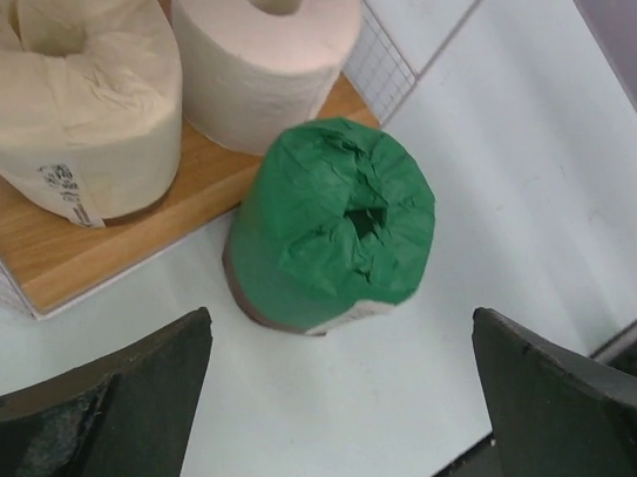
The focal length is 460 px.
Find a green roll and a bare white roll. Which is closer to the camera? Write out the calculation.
Green roll: at (330, 243), depth ~ 22.2 cm
Bare white roll: at (264, 46), depth ~ 25.8 cm
Comparison: 22.2 < 25.8
Closer to the camera: green roll
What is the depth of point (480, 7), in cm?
50.4
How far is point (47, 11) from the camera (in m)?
0.207
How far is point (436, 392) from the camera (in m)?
0.365
